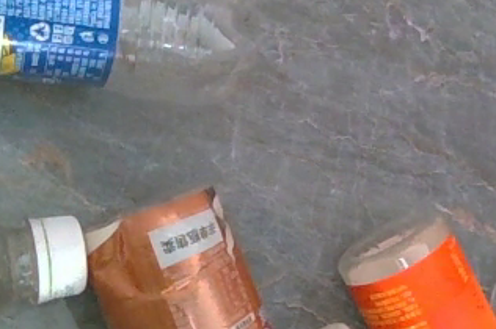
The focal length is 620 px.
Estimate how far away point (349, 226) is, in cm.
33.8
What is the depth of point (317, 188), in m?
0.334
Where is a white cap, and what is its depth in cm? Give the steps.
Pixel: (62, 259)
Edges: (55, 216), (64, 296)
Apparent size = √((64 − 55)² + (296 − 216)²) = 81 px
Actual size ≈ 2.8 cm
Depth = focal length × actual size ÷ apparent size = 620 × 2.8 ÷ 81 = 21.4 cm
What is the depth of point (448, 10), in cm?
43.2
